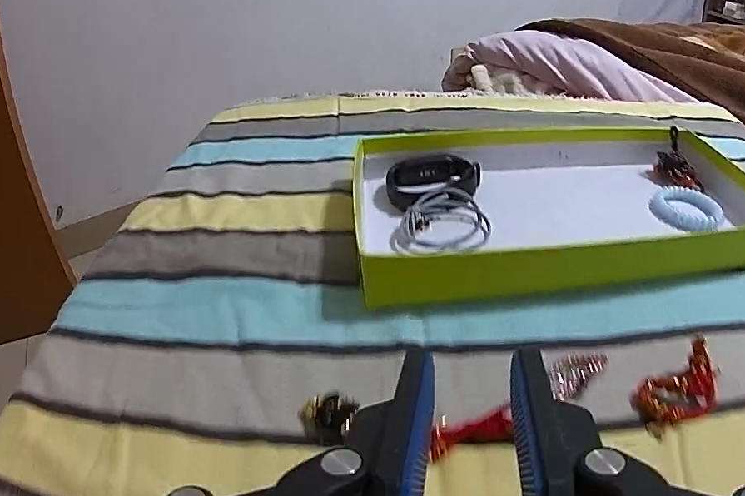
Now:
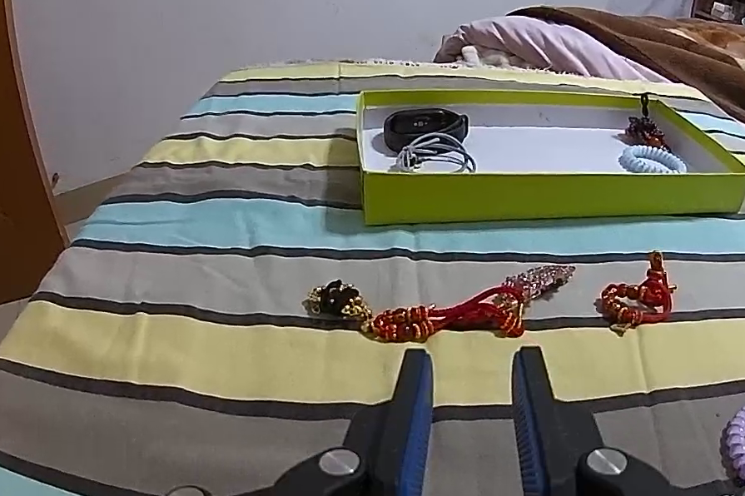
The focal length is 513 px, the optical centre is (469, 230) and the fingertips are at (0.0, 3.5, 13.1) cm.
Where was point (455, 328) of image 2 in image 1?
[470, 442]
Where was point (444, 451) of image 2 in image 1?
out of view
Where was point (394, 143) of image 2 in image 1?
[397, 200]
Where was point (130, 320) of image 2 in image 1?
[111, 434]
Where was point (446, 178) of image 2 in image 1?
[456, 255]
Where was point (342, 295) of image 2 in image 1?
[340, 413]
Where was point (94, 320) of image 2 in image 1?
[75, 433]
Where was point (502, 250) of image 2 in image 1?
[522, 337]
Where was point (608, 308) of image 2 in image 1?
[645, 406]
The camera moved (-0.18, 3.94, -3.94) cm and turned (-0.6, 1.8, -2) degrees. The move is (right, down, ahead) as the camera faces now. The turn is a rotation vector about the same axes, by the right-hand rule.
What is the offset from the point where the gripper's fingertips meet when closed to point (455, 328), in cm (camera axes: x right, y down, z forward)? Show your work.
Same point in image 1: (470, 442)
Lens distortion: too large to triangulate
Estimated depth ≈ 23.7 cm
Right of the camera = (x - centre x) * depth / focal length = (455 - 469) * 23.7 / 513 = -0.6 cm
Down from the camera = (y - centre y) * depth / focal length = (328 - 230) * 23.7 / 513 = 4.5 cm
Offset = (right, down, depth) - fingertips = (-0.6, 4.5, 23.7) - (0.0, 3.5, 13.1) = (-0.6, 1.0, 10.6) cm
Between the fingers? no
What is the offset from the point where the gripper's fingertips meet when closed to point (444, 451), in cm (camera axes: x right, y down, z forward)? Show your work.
Same point in image 1: out of view, so can't triangulate
Estimated depth ≈ 17.9 cm
Right of the camera ≈ -0.9 cm
Down from the camera ≈ 8.3 cm
Offset = (right, down, depth) - fingertips = (-0.9, 8.3, 17.9) - (0.0, 3.5, 13.1) = (-0.9, 4.8, 4.8) cm
Between the fingers? no
